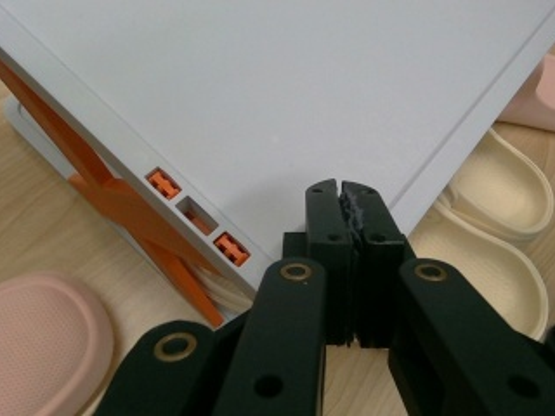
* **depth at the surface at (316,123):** 127 mm
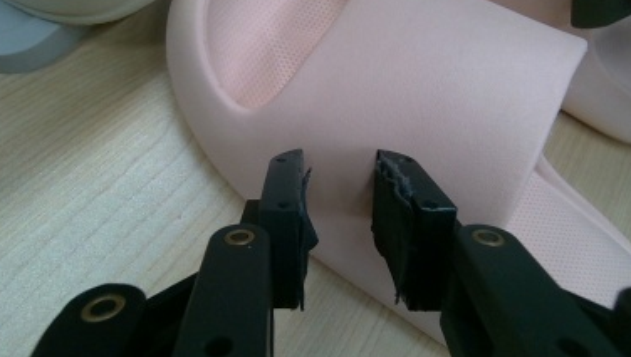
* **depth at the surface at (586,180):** 212 mm
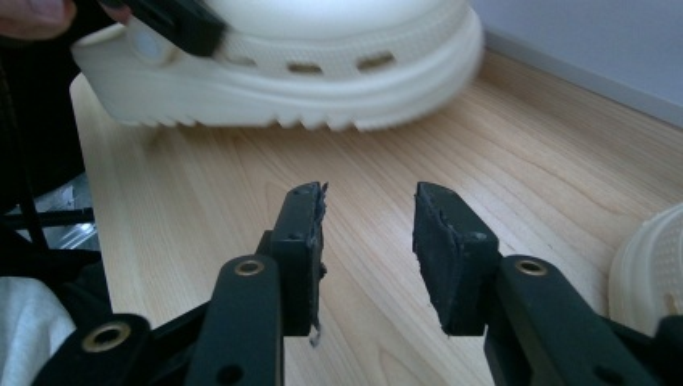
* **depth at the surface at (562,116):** 199 mm
